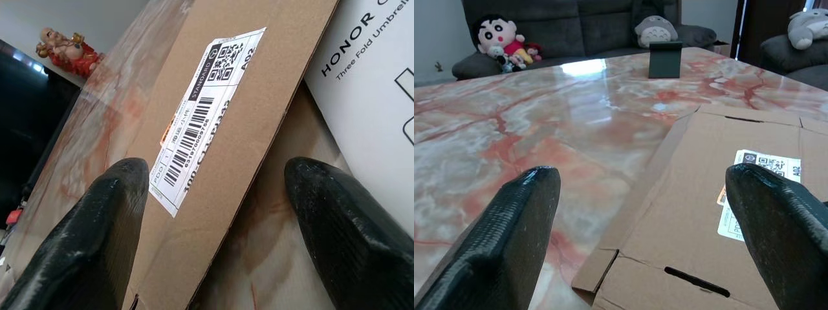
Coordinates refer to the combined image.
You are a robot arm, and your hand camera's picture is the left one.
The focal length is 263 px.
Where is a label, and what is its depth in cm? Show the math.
Pixel: (200, 116)
Edges: (157, 200), (235, 36)
Size in pixels = √((235 - 157)² + (200 - 36)²) = 182 px
Actual size ≈ 10.6 cm
Distance = focal length × actual size / size in pixels = 263 × 10.6 / 182 = 15.3 cm
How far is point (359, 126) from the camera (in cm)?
8.8
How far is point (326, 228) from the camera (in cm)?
7.1
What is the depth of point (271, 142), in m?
0.095
